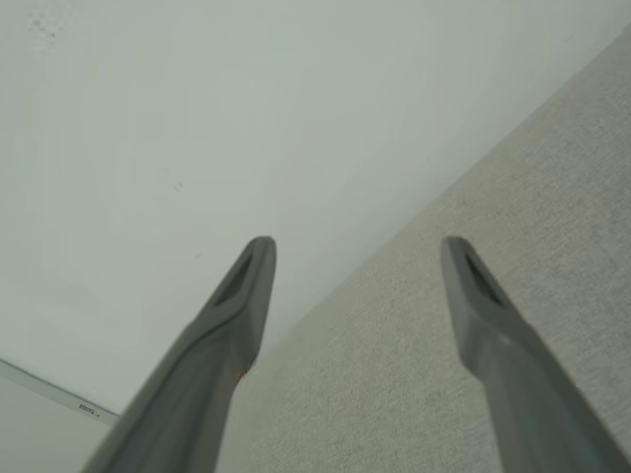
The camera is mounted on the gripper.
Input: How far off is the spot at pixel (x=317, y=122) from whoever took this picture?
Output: The depth is 600 millimetres.
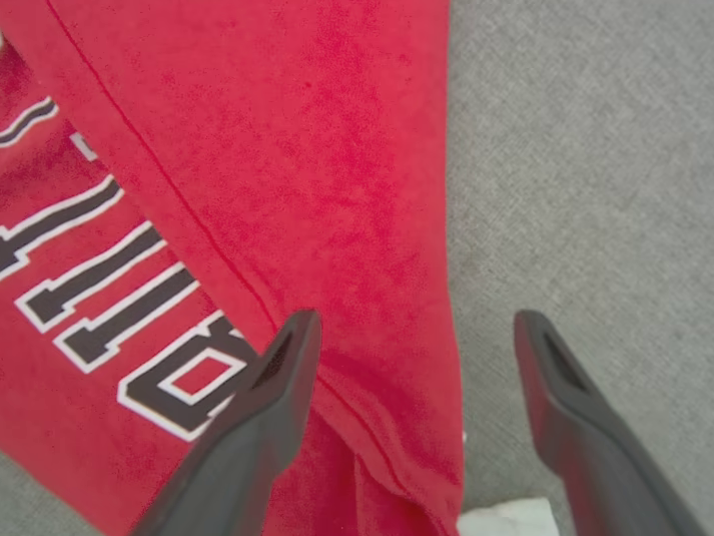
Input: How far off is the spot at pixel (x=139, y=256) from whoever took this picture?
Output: The depth is 148 millimetres.
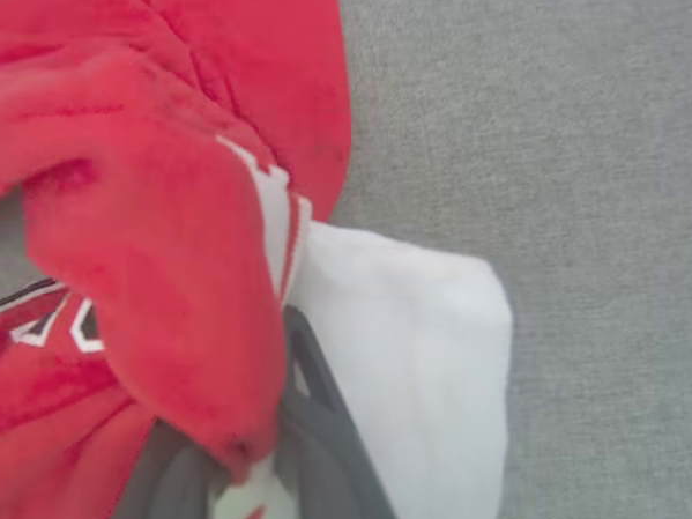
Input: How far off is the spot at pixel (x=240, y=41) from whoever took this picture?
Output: The depth is 228 millimetres.
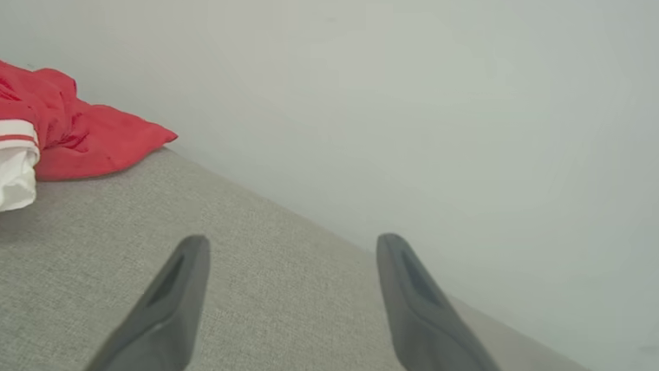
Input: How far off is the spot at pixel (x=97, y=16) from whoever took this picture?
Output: The depth is 558 millimetres.
